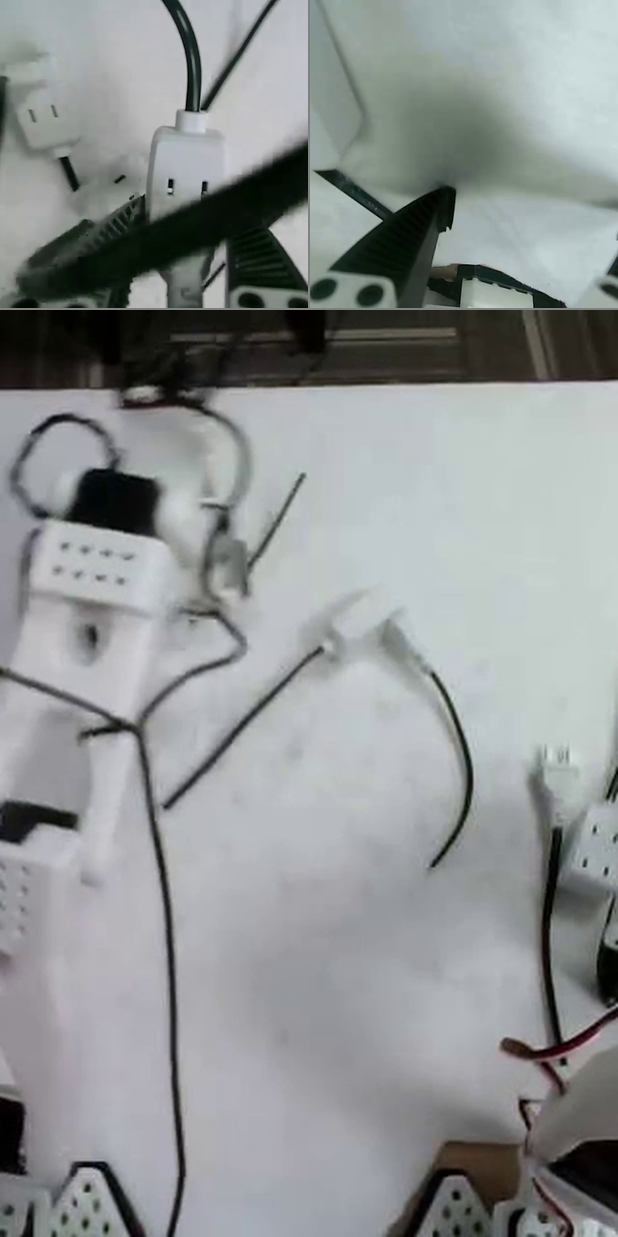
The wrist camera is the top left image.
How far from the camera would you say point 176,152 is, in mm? 100
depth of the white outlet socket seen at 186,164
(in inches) 3.9
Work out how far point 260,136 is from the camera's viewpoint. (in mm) 190
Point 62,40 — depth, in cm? 18.6
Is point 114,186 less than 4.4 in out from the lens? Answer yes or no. no
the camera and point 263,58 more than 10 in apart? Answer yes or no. no
